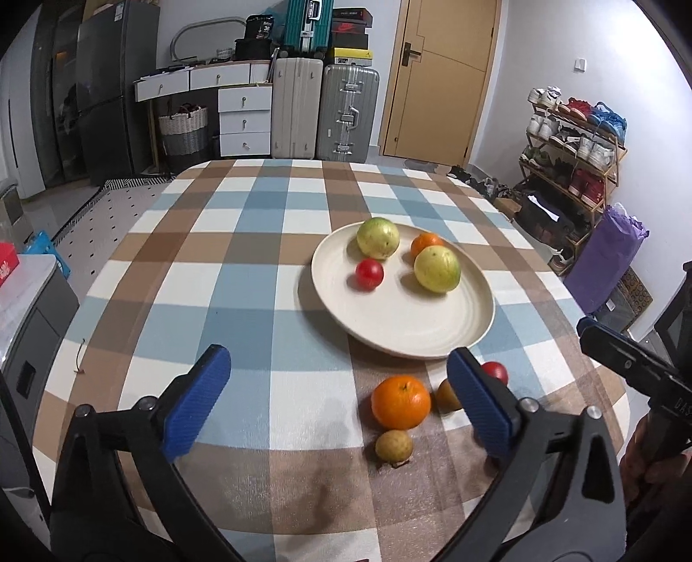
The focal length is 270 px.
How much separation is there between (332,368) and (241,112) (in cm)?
171.8

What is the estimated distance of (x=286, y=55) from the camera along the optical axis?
1225 millimetres

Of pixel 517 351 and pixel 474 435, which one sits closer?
pixel 474 435

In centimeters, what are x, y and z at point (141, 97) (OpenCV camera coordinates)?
(-129.8, -115.0, 109.9)

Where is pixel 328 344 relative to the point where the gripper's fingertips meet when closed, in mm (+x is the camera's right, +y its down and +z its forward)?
(-8, 29, 94)

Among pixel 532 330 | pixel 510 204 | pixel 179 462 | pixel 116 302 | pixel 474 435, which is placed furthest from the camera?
pixel 510 204

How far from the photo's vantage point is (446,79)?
1.760 m

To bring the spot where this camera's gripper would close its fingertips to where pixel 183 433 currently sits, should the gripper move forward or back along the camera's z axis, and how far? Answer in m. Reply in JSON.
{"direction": "back", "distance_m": 0.067}

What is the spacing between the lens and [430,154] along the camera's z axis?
89.46 inches

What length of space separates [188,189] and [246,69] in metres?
1.377

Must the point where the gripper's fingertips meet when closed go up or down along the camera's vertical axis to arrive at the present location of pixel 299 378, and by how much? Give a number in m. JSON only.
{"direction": "down", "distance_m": 0.050}

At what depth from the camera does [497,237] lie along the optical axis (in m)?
0.418

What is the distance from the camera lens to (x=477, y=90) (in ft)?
5.955

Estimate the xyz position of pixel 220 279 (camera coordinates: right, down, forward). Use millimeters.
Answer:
(-125, 9, 265)

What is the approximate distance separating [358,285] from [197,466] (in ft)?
0.741

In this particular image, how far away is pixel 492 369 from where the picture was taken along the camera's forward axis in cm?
18.6

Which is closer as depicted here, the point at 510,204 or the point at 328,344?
the point at 328,344

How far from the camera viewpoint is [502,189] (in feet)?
5.518

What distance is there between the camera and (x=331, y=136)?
1578 mm

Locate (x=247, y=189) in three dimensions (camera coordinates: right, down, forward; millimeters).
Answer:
(-159, -142, 432)

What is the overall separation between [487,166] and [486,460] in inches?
103.67

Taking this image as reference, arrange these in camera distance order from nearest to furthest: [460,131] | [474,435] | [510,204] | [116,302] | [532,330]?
[474,435]
[116,302]
[532,330]
[510,204]
[460,131]

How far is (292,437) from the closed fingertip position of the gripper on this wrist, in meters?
0.092

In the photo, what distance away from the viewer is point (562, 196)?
1.163 m

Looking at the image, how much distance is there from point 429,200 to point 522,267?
22.2 centimetres

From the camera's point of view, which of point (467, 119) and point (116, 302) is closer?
point (116, 302)

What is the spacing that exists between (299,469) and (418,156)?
2592mm
